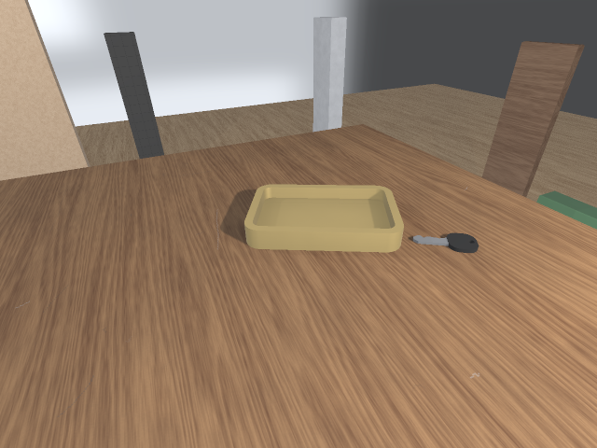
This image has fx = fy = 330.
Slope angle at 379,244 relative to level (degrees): 90°
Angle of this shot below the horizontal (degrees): 32°
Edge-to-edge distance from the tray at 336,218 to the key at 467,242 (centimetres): 0.9 centimeters
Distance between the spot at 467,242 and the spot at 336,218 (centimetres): 9.2 centimeters
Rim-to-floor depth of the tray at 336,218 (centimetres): 1.0 centimeters
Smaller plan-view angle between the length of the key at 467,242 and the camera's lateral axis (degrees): 10°
